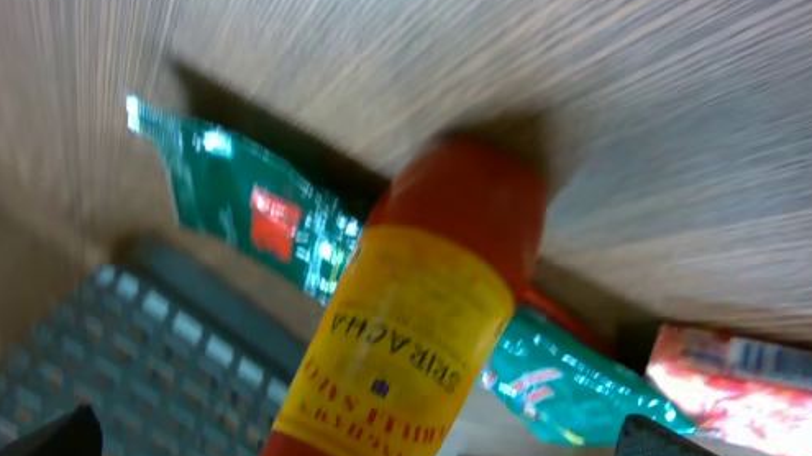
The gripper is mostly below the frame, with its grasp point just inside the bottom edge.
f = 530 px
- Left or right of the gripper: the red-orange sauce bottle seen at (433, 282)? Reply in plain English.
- Right for the red-orange sauce bottle seen at (433, 282).
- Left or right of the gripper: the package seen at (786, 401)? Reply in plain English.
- Right for the package seen at (786, 401).
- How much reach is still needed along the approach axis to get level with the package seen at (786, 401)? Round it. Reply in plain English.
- 3 inches.
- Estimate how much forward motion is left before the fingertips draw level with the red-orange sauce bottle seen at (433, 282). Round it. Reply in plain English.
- Around 3 inches to go.
